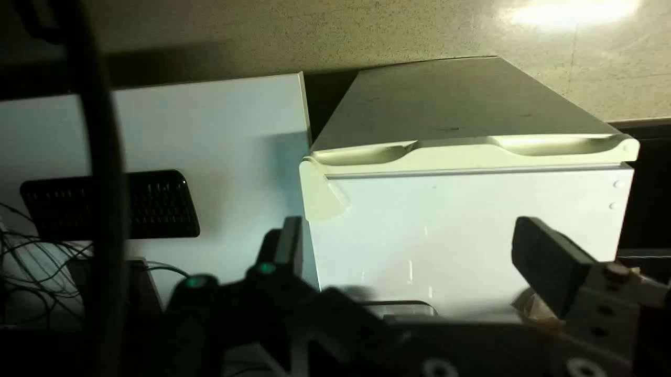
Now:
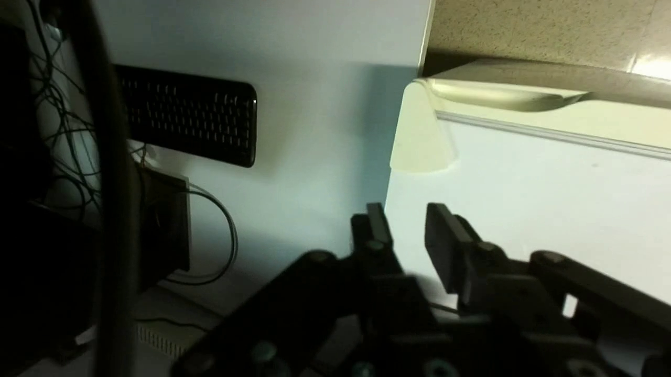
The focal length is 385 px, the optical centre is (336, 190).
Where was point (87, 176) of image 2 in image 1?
[43, 281]
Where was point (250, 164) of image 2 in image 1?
[197, 233]
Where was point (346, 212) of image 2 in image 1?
hidden
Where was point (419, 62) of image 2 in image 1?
[306, 127]
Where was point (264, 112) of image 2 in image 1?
[195, 190]
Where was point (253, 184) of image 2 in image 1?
[205, 248]
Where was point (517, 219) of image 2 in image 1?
[402, 230]
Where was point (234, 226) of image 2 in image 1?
hidden
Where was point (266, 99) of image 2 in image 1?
[193, 179]
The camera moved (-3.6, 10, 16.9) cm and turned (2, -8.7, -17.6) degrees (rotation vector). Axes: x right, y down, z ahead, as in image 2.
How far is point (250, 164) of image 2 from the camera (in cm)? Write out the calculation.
In image 1: (197, 233)
Lens distortion: small
Corrected for the turn = (197, 233) rotated by (-2, 8.7, 17.6) degrees = (251, 211)
Shift in y = 211 - 164 = 47 px
Pixels from centre = 211 - 190 = 21 px
Depth = (focal length * move down - pixels from centre * move ahead) / shift = (385 * 10 - 21 * 16.9) / 47 = (3850 - 354.9) / 47 = 3495.1 / 47 = 74.4 cm
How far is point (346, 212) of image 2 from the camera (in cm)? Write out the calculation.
In image 1: hidden, so can't triangulate
Depth by eye ≈ 71.1 cm
